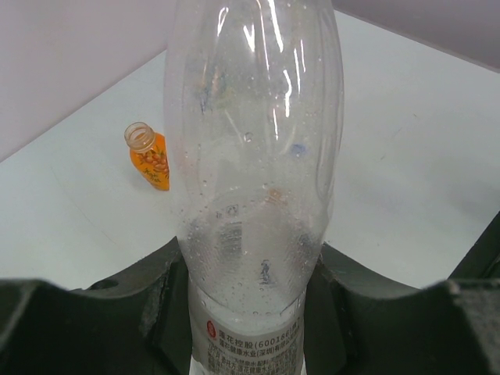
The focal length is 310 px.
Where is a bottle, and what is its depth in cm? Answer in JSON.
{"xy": [146, 144], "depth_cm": 42.6}
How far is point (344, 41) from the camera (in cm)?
62.6
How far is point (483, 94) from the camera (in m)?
0.51
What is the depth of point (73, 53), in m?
0.59
